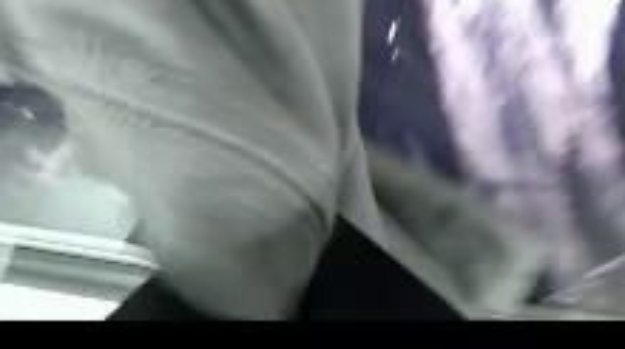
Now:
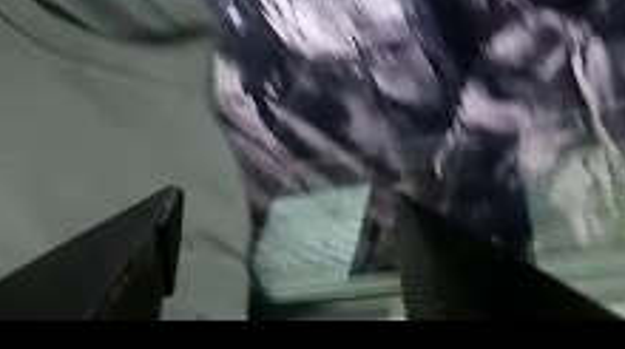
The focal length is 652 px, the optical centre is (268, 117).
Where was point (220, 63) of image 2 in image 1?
out of view
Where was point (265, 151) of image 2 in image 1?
[562, 79]
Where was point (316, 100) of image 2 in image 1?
out of view
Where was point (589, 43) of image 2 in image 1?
out of view
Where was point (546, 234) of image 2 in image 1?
out of view
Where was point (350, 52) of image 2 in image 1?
out of view
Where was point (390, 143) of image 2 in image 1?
out of view
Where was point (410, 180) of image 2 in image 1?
out of view
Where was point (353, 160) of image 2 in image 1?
out of view
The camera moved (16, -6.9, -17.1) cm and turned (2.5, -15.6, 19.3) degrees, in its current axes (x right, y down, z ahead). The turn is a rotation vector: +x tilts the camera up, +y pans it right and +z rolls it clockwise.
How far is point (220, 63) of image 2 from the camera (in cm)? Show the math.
Match in image 1: out of view, so can't triangulate
Depth ≈ 34.3 cm
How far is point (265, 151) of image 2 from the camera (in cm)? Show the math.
Match in image 1: (562, 79)
Lens distortion: small
With the camera's turn undone = (562, 79) rotated by (-2.5, 15.6, -19.3) degrees = (774, -42)
Disparity in x = 774 - 265 = 509 px
Pixels from centre = 774 - 268 = 506 px
Depth = (focal length * move right - pixels from centre * move ahead) / disparity = (652 * 16 - 506 * (-17.1)) / 509 = (10432 - (-8652.6)) / 509 = 19084.6 / 509 = 37.5 cm
